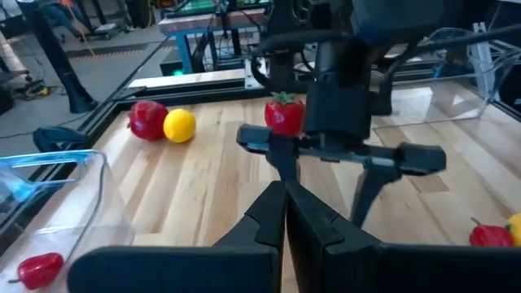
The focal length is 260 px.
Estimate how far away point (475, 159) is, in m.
0.354
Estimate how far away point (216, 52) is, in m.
2.681
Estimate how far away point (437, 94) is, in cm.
50.2
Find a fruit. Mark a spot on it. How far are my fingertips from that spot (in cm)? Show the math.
Where the fingertips would meet: pixel (286, 194), depth ≈ 11.0 cm
Fruit: pixel (180, 120), depth ≈ 43.9 cm
Forward = object depth − fingertip depth = 43.9 − 11.0 = 32.9 cm
Right of the fingertips ≈ -14.7 cm
Down from the fingertips ≈ -6.5 cm
Distance = √(forward² + right² + down²) = √(32.9² + (-14.7)² + (-6.5)²) = 36.6 cm
